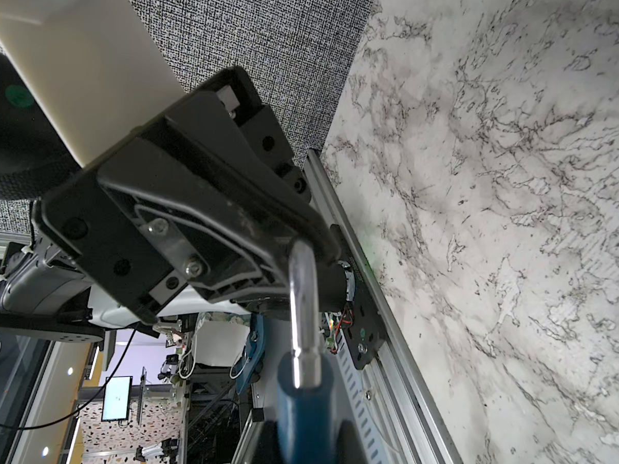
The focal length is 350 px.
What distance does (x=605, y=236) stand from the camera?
194 mm

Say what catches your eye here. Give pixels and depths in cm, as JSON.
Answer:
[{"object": "silver shackle", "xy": [303, 312], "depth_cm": 7.5}]

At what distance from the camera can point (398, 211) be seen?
0.387m

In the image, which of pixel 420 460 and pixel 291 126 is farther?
pixel 291 126

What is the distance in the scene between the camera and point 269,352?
2.542 feet

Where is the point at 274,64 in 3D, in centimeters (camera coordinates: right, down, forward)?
(-5.8, -26.6, 59.7)

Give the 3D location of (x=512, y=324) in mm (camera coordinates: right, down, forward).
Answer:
(146, 62, 241)

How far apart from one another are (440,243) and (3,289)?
45.9 cm

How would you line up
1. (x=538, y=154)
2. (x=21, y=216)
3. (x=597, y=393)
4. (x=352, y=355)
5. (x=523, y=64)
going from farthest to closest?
(x=21, y=216) > (x=352, y=355) > (x=523, y=64) > (x=538, y=154) > (x=597, y=393)

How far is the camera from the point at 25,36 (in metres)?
0.106

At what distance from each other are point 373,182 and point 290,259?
38.0cm

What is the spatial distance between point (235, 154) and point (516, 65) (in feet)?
0.856

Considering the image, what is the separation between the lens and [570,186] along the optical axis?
217 millimetres

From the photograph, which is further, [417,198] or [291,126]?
[291,126]

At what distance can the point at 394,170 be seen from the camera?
0.406m

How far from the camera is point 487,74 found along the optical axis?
29.2 cm

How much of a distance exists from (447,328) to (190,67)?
1.763 feet

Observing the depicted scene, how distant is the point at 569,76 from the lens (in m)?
0.227
